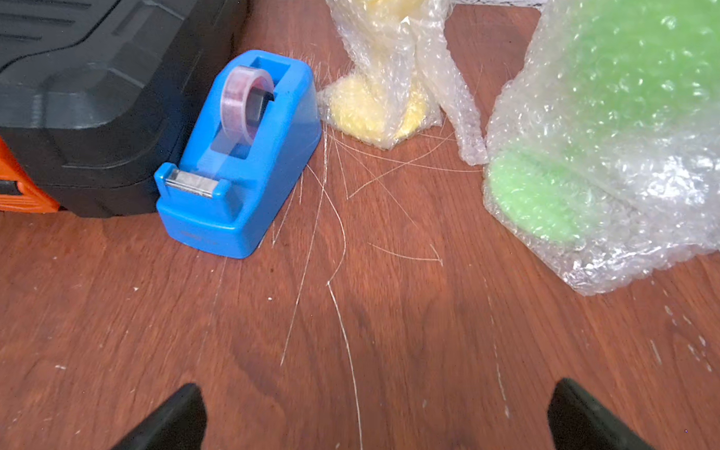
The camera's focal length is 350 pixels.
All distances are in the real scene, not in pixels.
need distance point x=299, y=268 to point x=15, y=330
Answer in a sentence. -> Point x=15, y=330 lies at a distance from point x=299, y=268 of about 131 millimetres.
distance camera point x=299, y=268
Answer in a sentence. -> The distance from the camera to point x=299, y=268 comes out to 194 millimetres.
Which one is farther, camera-wise: point x=508, y=292 or point x=373, y=103? Answer in a sentence. -> Between point x=508, y=292 and point x=373, y=103, the one lying at greater depth is point x=373, y=103.
Say the depth of point x=15, y=330. Answer in a sentence. -> From the viewpoint of this photo, point x=15, y=330 is 174 millimetres away.
Tell me the distance from the camera to point x=31, y=228. Answer in a sentence. -> In this image, the depth of point x=31, y=228 is roughly 202 millimetres.
Could you estimate how far point x=484, y=414 is from the camera? Answer in a sentence. -> In this image, the depth of point x=484, y=414 is roughly 158 millimetres.
